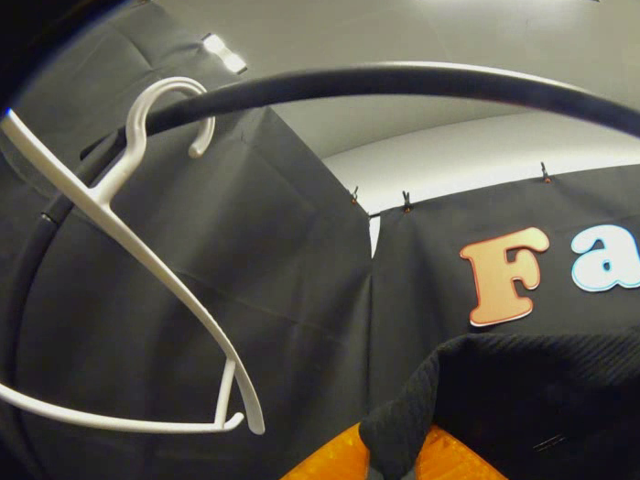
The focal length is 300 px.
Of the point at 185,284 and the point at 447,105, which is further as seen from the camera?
the point at 447,105

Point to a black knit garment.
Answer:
[568, 394]

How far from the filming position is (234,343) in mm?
530

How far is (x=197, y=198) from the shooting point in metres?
0.586

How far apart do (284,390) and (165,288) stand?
34.5 centimetres

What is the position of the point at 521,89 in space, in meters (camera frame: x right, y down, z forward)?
(0.074, -0.075, 0.083)

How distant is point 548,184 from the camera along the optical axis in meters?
0.715

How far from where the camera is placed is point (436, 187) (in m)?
1.216

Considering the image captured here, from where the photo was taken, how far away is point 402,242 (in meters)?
1.000

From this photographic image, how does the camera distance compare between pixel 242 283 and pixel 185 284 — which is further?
pixel 242 283

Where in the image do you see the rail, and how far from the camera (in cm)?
[404,83], 10.1 cm

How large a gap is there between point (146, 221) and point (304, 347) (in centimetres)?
47.1

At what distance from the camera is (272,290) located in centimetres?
65.4

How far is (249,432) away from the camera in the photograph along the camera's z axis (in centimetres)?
45.4

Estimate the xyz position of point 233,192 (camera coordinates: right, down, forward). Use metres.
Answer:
(-0.207, -0.129, 0.668)

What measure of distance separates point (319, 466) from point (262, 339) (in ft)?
1.776

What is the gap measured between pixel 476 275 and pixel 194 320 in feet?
2.338

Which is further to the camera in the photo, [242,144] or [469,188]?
[469,188]

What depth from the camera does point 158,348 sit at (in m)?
0.419
